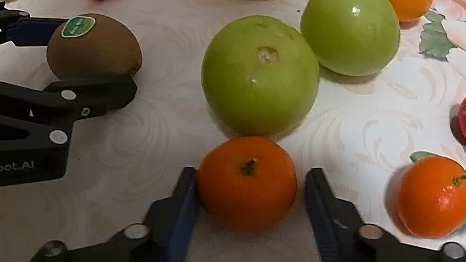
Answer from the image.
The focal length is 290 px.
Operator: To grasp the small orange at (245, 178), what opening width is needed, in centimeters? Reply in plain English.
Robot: The real-world width of the small orange at (245, 178) is close to 3.7 centimeters.
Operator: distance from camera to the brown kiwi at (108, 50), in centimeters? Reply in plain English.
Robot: The depth of the brown kiwi at (108, 50) is 13.7 centimeters.
